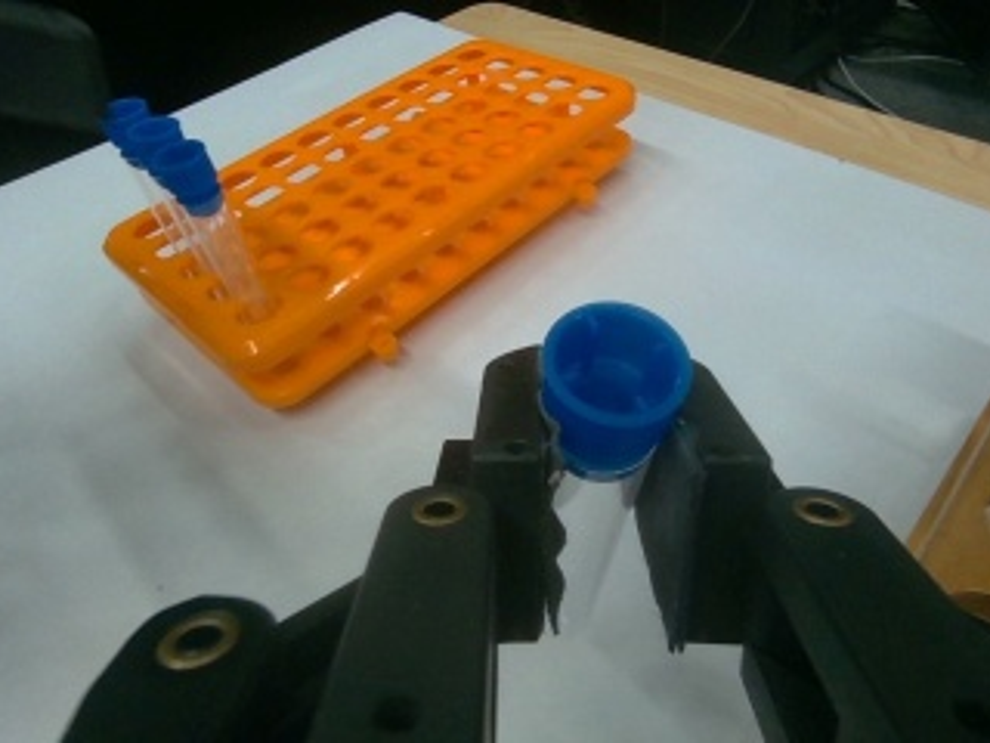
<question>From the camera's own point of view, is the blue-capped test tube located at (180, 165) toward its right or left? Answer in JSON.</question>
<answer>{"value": "left"}</answer>
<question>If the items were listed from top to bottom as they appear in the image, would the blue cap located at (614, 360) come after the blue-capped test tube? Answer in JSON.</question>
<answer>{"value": "yes"}</answer>
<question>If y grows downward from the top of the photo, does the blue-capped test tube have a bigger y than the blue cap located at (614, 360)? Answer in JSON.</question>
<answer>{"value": "no"}</answer>
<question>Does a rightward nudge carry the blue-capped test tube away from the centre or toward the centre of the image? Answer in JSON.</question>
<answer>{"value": "toward the centre"}</answer>
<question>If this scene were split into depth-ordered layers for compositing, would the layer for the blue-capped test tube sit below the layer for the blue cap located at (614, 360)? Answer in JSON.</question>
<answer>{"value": "yes"}</answer>
